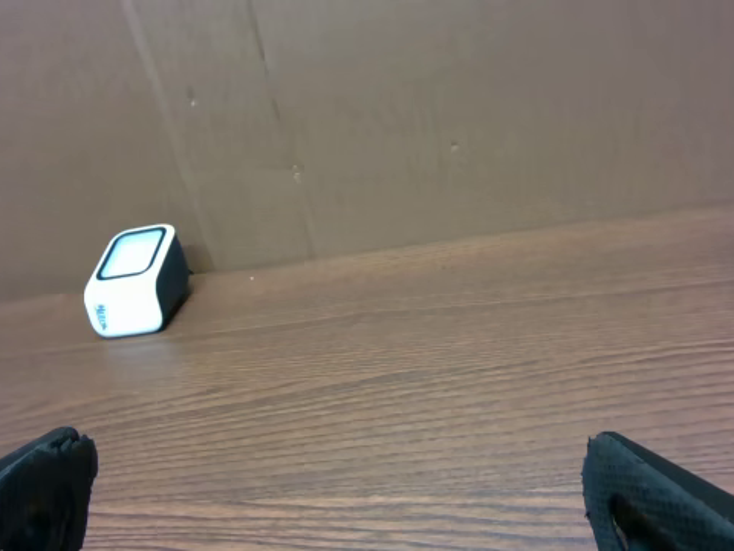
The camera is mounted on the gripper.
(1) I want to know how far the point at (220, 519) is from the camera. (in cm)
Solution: About 31.0 cm.
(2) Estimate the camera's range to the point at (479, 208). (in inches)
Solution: About 23.8 in from the camera.
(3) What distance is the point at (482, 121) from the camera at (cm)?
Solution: Looks like 56.0 cm.
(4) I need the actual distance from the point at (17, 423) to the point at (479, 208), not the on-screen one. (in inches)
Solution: Looks like 21.0 in.
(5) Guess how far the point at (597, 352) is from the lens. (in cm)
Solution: The point at (597, 352) sits about 38.7 cm away.
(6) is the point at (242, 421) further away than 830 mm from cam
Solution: no
